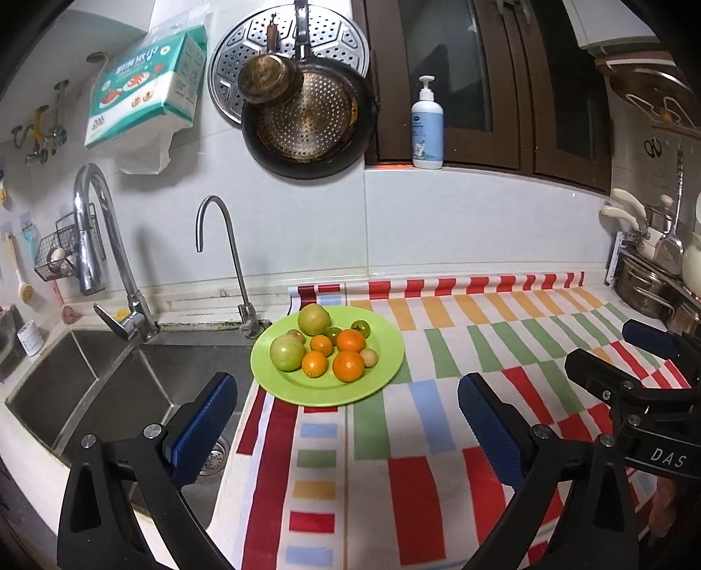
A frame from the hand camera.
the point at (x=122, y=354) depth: 0.426 m.
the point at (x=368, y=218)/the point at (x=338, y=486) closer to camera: The point at (x=338, y=486).
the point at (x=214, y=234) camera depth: 0.481 m.
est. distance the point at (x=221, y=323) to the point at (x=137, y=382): 0.213 m.
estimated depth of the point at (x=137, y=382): 0.361 m.
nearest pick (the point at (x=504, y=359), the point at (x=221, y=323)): The point at (x=504, y=359).
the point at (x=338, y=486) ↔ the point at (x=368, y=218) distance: 0.420 m.
